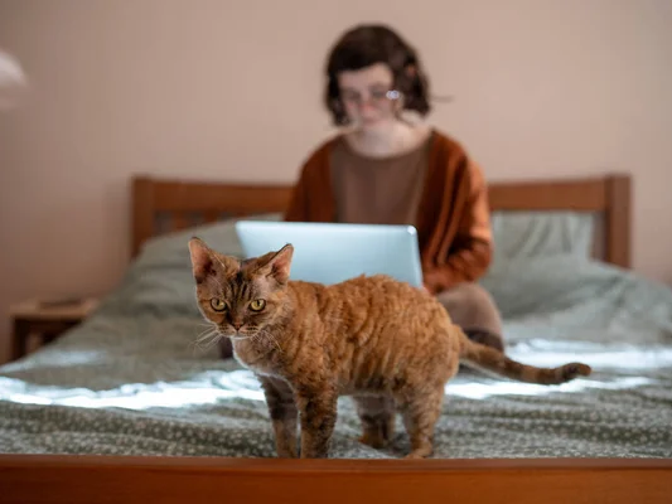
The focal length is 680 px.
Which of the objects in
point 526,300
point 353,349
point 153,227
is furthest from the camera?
point 153,227

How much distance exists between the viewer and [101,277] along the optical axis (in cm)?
299

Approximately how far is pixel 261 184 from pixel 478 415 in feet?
6.04

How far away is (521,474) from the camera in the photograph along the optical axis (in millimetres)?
762

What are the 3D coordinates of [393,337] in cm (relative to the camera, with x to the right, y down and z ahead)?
(9, 13, 107)

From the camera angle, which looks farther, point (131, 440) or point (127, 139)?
point (127, 139)

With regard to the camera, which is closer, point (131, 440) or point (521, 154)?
point (131, 440)

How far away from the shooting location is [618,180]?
116 inches

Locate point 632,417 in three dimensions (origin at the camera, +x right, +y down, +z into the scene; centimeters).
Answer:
(57, 32, 130)

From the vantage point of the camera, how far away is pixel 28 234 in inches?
116

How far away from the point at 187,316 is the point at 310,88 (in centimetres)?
118

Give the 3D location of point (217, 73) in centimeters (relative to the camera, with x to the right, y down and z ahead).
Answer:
(-52, -78, 297)

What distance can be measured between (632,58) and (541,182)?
2.21ft

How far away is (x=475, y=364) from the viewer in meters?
1.18

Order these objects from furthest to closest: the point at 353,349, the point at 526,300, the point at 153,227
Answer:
the point at 153,227 → the point at 526,300 → the point at 353,349

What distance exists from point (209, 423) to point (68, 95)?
84.9 inches

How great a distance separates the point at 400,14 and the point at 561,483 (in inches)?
101

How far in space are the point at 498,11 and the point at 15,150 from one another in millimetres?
2174

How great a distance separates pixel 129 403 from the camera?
4.53 ft

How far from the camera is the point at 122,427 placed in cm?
122

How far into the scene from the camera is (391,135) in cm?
189

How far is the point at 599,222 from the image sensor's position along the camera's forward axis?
3041 millimetres
